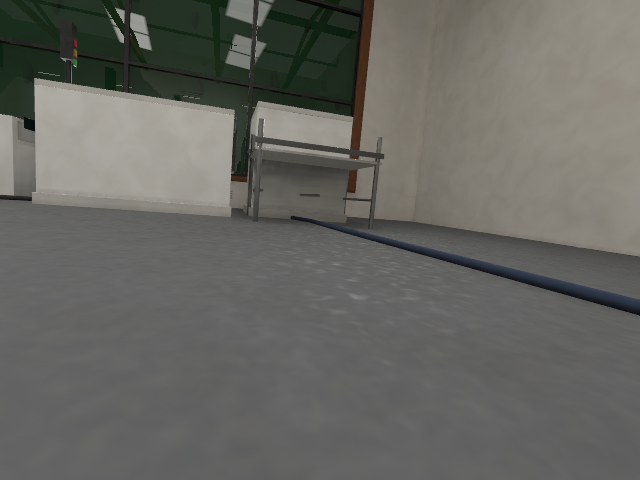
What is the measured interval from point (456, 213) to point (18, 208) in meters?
6.139

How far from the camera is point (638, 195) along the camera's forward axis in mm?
3462

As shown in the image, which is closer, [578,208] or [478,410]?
[478,410]

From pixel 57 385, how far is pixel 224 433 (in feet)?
0.864

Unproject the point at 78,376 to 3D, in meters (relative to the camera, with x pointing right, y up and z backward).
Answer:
(-0.359, -0.203, -0.486)

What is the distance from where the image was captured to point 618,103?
144.95 inches

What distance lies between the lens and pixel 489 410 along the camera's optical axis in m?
0.492

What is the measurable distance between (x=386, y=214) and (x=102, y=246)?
637.7cm

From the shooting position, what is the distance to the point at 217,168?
3884mm

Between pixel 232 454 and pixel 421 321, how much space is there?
612 millimetres

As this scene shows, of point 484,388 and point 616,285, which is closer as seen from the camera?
point 484,388

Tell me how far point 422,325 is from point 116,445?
67.2 centimetres

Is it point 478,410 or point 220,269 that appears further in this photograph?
point 220,269

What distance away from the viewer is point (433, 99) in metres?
7.010

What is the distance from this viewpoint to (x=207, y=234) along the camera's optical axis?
7.222ft

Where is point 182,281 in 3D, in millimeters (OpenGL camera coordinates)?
(-434, -131, -1032)

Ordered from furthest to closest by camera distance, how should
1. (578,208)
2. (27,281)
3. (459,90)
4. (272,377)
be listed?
(459,90), (578,208), (27,281), (272,377)

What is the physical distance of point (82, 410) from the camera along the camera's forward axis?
41.5 cm

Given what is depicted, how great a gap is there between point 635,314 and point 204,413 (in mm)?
1408

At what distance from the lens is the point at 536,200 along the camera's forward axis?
458.6 cm

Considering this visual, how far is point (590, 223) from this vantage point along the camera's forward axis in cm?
389.9

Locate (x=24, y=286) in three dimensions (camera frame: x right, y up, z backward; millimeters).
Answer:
(-774, -122, -857)

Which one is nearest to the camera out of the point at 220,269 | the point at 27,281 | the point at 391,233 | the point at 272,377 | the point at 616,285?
the point at 272,377
